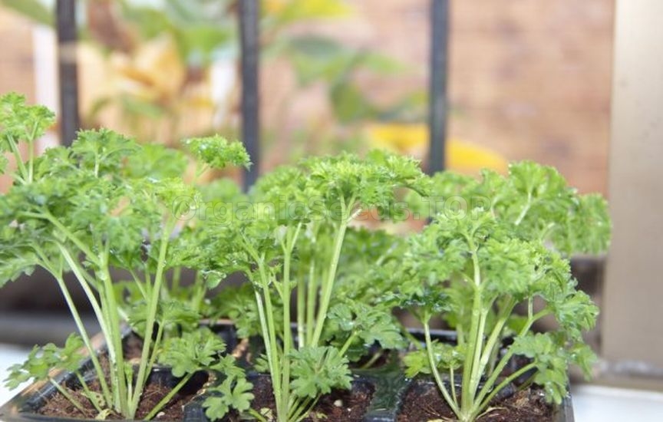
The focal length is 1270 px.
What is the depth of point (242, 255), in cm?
51.9
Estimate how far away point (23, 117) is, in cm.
53.1
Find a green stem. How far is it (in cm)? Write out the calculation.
Position in the image: (150, 319)
Edges: (132, 417), (169, 221)
Apparent size = √((169 - 132)² + (417 - 221)²) = 199 px
Actual size ≈ 8.4 cm
Depth = focal length × actual size / apparent size = 1270 × 8.4 / 199 = 53.6 cm
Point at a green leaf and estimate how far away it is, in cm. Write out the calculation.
Position in the image: (218, 152)
Edges: (184, 143), (250, 159)
Apparent size = √((250 - 184)² + (159 - 143)²) = 68 px
Actual size ≈ 2.8 cm
Depth = focal length × actual size / apparent size = 1270 × 2.8 / 68 = 52.3 cm
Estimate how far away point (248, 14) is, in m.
0.80
